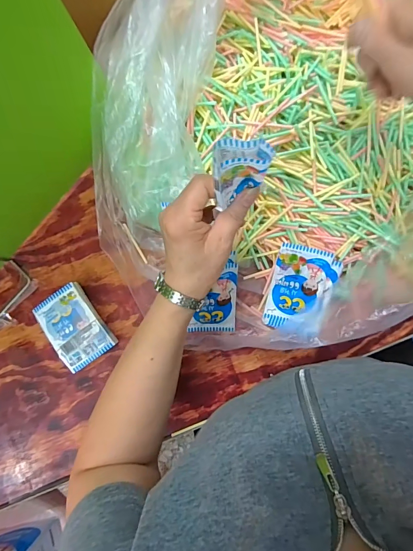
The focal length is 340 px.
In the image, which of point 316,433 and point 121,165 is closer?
point 316,433

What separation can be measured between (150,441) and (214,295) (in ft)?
0.611

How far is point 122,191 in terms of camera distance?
0.426 metres

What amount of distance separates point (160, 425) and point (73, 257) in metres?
0.279

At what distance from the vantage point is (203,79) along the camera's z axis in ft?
1.318

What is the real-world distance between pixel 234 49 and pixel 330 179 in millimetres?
203

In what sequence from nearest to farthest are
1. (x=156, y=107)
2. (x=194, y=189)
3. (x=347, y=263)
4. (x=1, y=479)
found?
(x=194, y=189) < (x=156, y=107) < (x=347, y=263) < (x=1, y=479)

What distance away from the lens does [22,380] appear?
0.495 metres

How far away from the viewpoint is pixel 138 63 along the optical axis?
36.6 centimetres

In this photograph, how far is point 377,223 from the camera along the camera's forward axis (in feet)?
1.365

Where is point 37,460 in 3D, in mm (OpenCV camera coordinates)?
(-243, 266, 491)

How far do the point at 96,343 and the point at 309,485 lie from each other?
1.095 ft

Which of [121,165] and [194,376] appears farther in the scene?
[194,376]

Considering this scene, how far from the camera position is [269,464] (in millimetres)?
229

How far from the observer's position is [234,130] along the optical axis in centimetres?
42.1

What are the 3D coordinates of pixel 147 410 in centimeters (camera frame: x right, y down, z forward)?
(-5.7, 13.2, 33.5)

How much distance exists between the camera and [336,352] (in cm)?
46.1

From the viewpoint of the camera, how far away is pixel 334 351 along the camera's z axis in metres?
0.459

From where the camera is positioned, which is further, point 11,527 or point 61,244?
point 11,527

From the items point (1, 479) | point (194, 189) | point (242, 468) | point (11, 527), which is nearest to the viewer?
point (242, 468)

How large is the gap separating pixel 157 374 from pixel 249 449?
121mm

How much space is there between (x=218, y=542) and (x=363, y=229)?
1.199ft

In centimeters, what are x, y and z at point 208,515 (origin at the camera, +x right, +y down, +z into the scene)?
(0.1, 15.4, 21.9)
